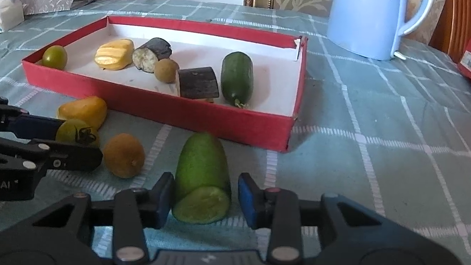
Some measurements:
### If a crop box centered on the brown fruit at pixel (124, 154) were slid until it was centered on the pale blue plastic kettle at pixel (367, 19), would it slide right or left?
right

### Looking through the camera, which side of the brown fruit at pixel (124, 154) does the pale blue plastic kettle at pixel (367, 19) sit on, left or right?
right

